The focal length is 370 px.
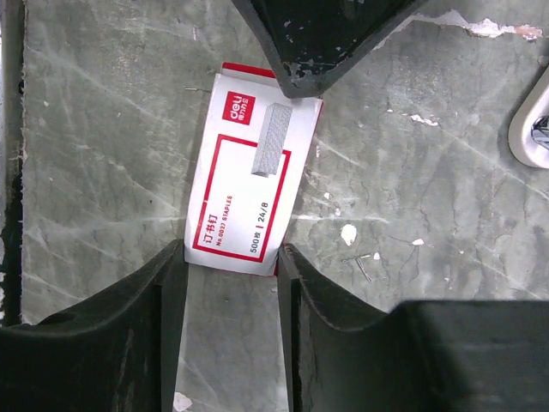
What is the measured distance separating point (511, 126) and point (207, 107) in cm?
11.6

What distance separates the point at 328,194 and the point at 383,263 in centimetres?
3.8

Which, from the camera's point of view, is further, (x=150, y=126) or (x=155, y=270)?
(x=150, y=126)

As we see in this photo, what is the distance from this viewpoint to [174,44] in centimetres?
13.6

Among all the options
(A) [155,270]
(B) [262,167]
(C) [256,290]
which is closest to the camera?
(A) [155,270]

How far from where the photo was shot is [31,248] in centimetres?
14.8

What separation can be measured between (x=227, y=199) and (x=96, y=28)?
3.16 inches

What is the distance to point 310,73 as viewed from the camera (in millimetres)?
106

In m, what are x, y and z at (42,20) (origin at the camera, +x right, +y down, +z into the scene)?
(-0.086, -0.069, 0.131)

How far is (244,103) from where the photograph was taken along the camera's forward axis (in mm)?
129

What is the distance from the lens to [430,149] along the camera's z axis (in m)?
0.149

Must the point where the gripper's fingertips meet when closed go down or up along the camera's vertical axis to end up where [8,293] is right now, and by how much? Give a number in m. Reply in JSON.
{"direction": "down", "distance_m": 0.020}

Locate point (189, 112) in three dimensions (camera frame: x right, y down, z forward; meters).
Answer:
(-0.033, -0.036, 0.141)

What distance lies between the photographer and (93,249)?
0.149 metres

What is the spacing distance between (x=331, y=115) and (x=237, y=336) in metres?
0.100

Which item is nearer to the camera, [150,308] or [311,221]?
[150,308]

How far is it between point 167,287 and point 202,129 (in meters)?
0.066

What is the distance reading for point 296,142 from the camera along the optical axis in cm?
13.3

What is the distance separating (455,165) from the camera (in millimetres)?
151

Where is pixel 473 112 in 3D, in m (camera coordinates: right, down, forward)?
(0.076, -0.036, 0.147)

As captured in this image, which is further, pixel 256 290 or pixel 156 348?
pixel 256 290

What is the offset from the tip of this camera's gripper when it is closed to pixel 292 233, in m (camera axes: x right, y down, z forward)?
(0.023, -0.007, 0.004)

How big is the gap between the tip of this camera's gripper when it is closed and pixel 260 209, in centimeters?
2.4

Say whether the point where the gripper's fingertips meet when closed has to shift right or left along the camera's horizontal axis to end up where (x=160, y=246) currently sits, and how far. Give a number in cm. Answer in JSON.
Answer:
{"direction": "left", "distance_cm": 3.1}

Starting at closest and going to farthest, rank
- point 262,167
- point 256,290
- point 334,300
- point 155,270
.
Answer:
point 334,300, point 155,270, point 262,167, point 256,290

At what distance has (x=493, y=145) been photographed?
150 millimetres

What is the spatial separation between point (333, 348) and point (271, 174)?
0.091 metres
